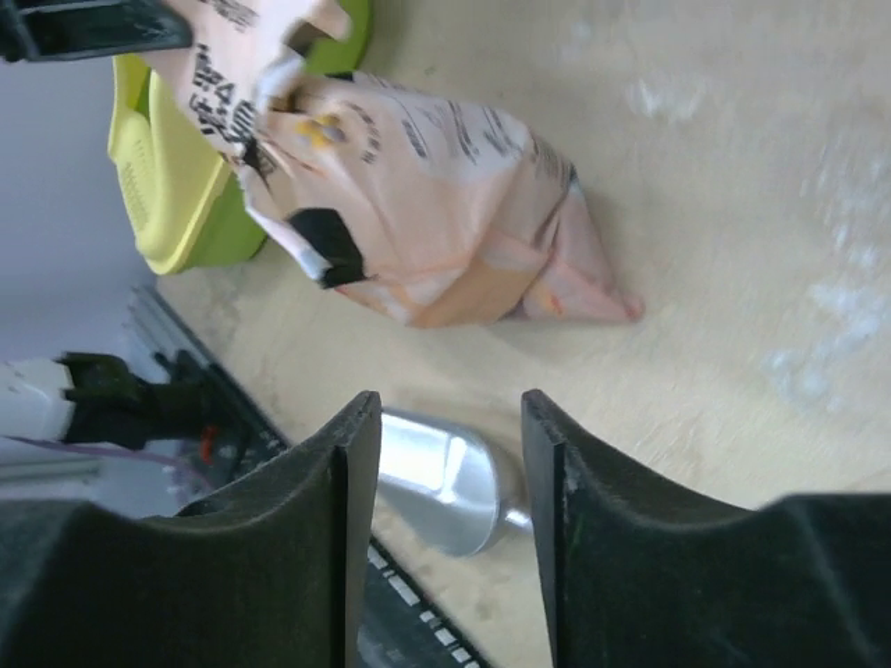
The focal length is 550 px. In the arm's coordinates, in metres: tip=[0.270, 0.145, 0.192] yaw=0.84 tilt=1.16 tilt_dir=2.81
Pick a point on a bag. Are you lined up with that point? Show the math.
Bag: at (425, 208)
Where the gripper would land if lowered straight down: (689, 399)
Error right in the picture ≈ -0.059 m
Error up in the picture ≈ 0.080 m
Picture right, in the arm's axes = (cos(yaw), sin(yaw)) = (cos(0.84), sin(0.84)) = (0.667, 0.745)
Picture up, in the arm's axes = (-sin(yaw), cos(yaw)) = (-0.745, 0.667)
Move = error right × picture right + error up × picture up = -0.059 × (0.667, 0.745) + 0.080 × (-0.745, 0.667) = (-0.099, 0.009) m
Goal = tip + move = (0.270, 0.145) + (-0.099, 0.009) = (0.171, 0.154) m
Length of the move = √((-0.099)² + 0.009²) = 0.099 m
Lined up (within 0.02 m)? 0.099 ≥ 0.02, so no
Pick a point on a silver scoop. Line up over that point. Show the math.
Silver scoop: at (453, 486)
Where the gripper would land if lowered straight down: (689, 399)
Error right in the picture ≈ -0.162 m
Error up in the picture ≈ -0.059 m
Picture right, in the arm's axes = (cos(yaw), sin(yaw)) = (cos(0.84), sin(0.84)) = (0.667, 0.745)
Picture up, in the arm's axes = (-sin(yaw), cos(yaw)) = (-0.745, 0.667)
Move = error right × picture right + error up × picture up = -0.162 × (0.667, 0.745) + (-0.059) × (-0.745, 0.667) = (-0.064, -0.160) m
Goal = tip + move = (0.270, 0.145) + (-0.064, -0.160) = (0.206, -0.015) m
Length of the move = √((-0.064)² + (-0.160)²) = 0.172 m
Lined up before the move (within 0.02 m)? 0.172 ≥ 0.02, so no
